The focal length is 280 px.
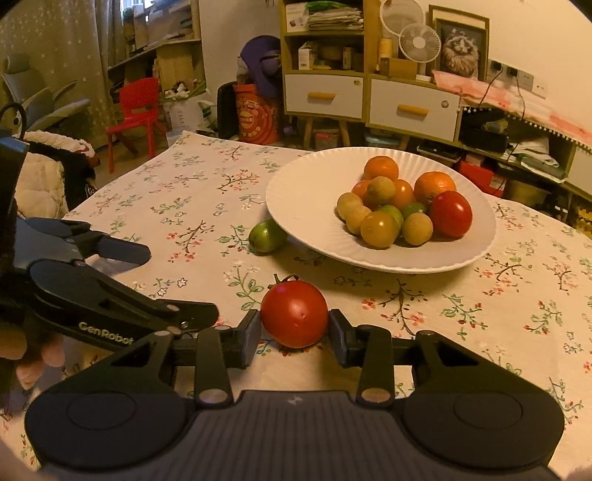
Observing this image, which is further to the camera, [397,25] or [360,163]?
[397,25]

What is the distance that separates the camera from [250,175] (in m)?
0.343

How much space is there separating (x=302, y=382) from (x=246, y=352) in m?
0.060

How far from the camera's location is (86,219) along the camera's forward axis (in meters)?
0.304

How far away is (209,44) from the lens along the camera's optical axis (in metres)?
1.357

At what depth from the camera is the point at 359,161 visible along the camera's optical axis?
299mm

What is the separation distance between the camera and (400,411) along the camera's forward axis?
51mm

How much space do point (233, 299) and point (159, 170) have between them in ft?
1.043

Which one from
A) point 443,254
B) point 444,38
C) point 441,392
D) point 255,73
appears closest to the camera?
point 441,392

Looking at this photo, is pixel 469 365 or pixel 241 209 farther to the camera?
pixel 241 209

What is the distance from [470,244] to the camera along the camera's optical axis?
0.583 feet

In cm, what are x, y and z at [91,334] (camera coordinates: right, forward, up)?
(-9.3, 9.7, -3.8)

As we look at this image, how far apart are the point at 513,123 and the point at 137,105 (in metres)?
1.962

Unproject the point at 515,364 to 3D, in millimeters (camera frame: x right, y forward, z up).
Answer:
(149, 129, -75)

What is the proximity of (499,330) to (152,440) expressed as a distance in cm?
21.1

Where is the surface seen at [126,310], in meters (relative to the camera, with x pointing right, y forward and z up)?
(-0.082, 0.115, -0.028)

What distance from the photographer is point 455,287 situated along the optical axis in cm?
19.0

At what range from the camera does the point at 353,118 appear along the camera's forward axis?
3.439 feet

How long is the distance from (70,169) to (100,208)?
0.274 meters

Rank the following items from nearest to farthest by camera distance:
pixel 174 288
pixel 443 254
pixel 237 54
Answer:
pixel 443 254 < pixel 174 288 < pixel 237 54

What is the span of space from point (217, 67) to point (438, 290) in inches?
73.79

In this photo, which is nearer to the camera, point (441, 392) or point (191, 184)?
point (441, 392)

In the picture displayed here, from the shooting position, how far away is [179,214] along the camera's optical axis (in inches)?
11.23
